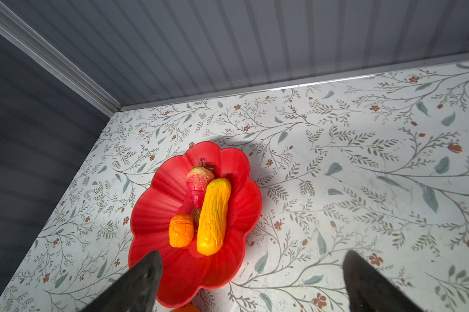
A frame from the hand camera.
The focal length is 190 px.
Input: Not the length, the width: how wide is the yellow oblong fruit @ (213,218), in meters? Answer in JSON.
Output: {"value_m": 0.043}
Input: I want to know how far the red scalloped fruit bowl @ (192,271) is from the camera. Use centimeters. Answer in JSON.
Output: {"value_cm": 30.2}
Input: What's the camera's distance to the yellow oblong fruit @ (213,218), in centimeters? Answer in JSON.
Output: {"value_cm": 30.9}
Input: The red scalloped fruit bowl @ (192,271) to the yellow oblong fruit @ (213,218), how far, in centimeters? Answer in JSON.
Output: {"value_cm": 8.5}
